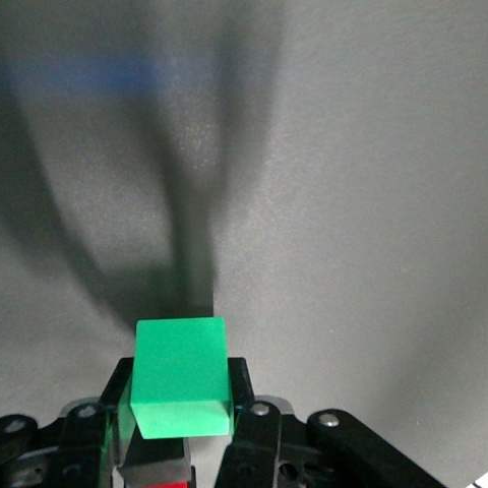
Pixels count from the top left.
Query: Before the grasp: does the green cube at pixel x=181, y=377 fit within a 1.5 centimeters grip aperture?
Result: no
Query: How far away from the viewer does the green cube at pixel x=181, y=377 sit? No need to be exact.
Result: 14 centimeters
